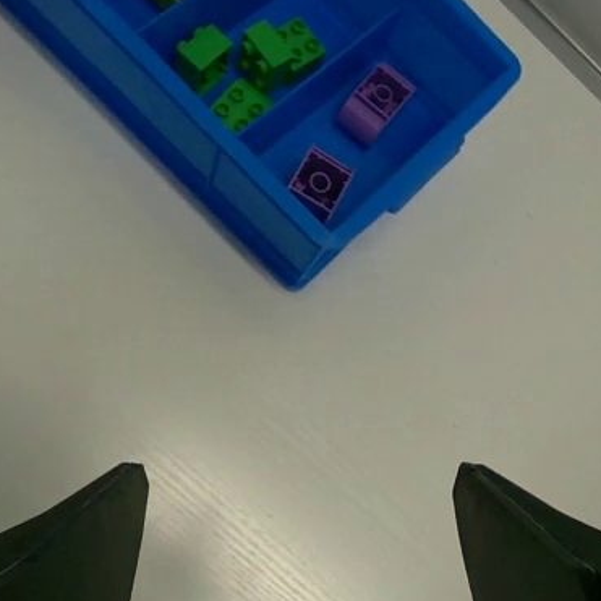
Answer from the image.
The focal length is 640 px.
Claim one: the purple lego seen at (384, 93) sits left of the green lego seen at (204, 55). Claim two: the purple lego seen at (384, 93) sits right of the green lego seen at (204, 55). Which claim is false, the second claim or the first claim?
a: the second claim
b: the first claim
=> b
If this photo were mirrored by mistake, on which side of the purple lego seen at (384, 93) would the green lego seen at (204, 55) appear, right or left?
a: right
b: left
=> a
